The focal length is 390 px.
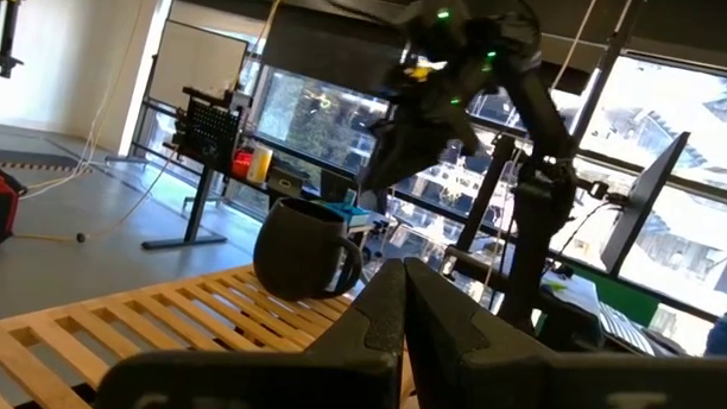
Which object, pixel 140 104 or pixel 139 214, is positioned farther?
pixel 140 104

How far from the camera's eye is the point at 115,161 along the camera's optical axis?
4291 millimetres

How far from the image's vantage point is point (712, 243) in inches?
112.77

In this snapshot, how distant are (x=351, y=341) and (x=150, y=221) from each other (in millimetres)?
3604

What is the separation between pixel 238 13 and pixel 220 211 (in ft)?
6.840

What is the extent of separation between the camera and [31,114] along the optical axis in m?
3.996

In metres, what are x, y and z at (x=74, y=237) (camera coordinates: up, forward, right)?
(-0.216, 2.522, -1.912)

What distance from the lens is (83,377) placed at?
0.834ft

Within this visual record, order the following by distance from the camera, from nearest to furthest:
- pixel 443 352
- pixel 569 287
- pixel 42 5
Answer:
1. pixel 443 352
2. pixel 569 287
3. pixel 42 5

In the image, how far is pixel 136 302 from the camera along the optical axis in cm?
34.9

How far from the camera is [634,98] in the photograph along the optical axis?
295.5 centimetres

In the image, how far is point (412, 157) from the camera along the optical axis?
1.414 feet

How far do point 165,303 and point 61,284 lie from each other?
217.1 cm

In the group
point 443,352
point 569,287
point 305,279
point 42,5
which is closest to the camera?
point 443,352

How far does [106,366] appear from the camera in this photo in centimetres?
26.7

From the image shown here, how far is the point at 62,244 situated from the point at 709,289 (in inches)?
179.44

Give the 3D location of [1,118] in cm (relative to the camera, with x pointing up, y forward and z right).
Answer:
(85.8, 380.5, -360.1)

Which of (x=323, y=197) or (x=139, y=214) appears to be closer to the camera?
(x=323, y=197)

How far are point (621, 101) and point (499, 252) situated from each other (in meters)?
2.437

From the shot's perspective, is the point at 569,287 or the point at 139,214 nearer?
the point at 569,287

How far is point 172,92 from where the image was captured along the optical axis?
159.94 inches

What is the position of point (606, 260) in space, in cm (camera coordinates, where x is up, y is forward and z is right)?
(-15.3, 103.2, 65.9)

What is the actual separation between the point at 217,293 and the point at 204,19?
179.90 inches
